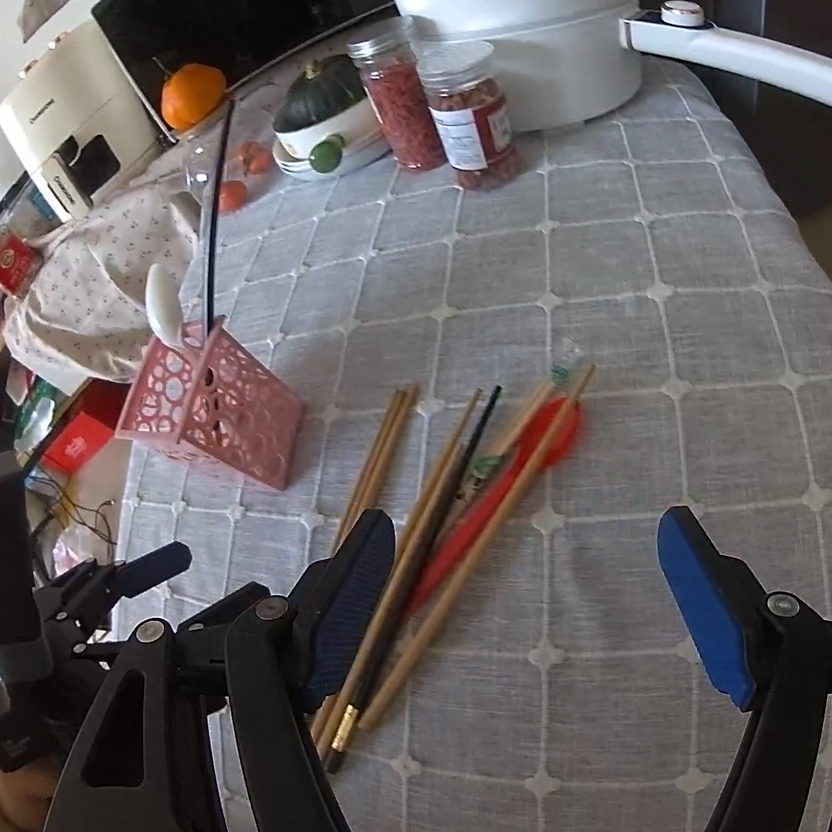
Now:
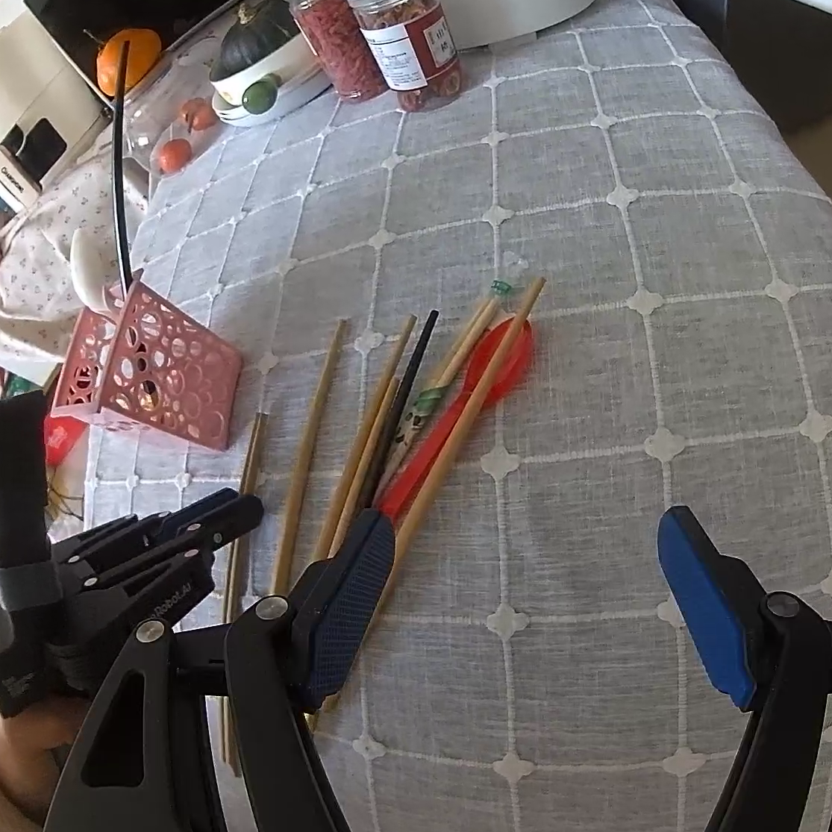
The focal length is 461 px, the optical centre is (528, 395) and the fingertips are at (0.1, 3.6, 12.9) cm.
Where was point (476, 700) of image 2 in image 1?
[513, 723]
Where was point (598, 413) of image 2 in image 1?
[634, 482]
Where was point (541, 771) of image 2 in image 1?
[567, 787]
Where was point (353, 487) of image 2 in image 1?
[415, 535]
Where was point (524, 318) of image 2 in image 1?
[575, 398]
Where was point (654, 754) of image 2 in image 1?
[667, 772]
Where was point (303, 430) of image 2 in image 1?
[365, 480]
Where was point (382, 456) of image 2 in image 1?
[443, 509]
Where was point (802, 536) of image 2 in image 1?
[801, 589]
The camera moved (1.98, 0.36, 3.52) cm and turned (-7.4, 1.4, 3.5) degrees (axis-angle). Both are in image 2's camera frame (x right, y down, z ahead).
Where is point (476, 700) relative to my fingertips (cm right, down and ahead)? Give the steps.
In image 1: (513, 723)
Lens distortion: too large to triangulate
Depth by eye ~ 16.6 cm
Right of the camera ~ -2.2 cm
Down from the camera ~ 13.1 cm
From the fingertips = (right, down, depth) - fingertips = (-2.2, 13.1, 16.6) - (0.1, 3.6, 12.9) = (-2.3, 9.5, 3.7) cm
Is that point where the fingertips would close? no
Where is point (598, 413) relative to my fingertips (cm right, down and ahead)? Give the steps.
In image 1: (634, 482)
Lens distortion: too large to triangulate
Depth by eye ~ 19.9 cm
Right of the camera = (x - centre x) * depth / focal length = (598 - 528) * 19.9 / 461 = 3.0 cm
Down from the camera = (y - centre y) * depth / focal length = (413 - 395) * 19.9 / 461 = 0.8 cm
From the fingertips = (right, down, depth) - fingertips = (3.0, 0.8, 19.9) - (0.1, 3.6, 12.9) = (2.9, -2.8, 7.0) cm
Is that point where the fingertips would close? no
